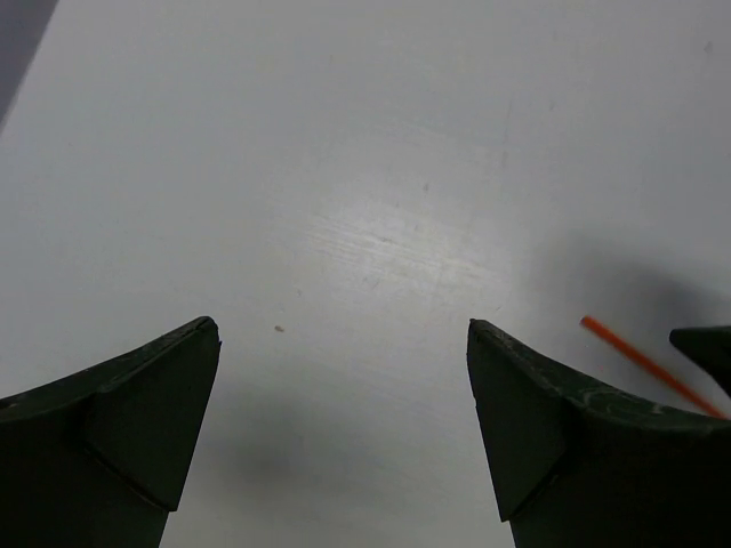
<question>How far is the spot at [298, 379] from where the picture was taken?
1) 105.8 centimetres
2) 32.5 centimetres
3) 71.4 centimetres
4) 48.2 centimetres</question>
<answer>2</answer>
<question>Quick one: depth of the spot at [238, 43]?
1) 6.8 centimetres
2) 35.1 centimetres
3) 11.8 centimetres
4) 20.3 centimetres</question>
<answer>2</answer>
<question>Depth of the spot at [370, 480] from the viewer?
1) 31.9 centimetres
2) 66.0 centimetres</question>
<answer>1</answer>
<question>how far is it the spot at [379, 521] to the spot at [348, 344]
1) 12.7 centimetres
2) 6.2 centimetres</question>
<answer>1</answer>
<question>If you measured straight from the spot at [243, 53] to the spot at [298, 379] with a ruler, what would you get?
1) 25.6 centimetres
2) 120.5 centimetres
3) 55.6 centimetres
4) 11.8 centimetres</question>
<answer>1</answer>
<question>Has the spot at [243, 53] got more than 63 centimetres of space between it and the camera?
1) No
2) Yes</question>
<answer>1</answer>
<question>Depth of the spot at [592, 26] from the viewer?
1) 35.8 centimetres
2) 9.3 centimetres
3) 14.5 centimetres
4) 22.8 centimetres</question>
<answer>1</answer>
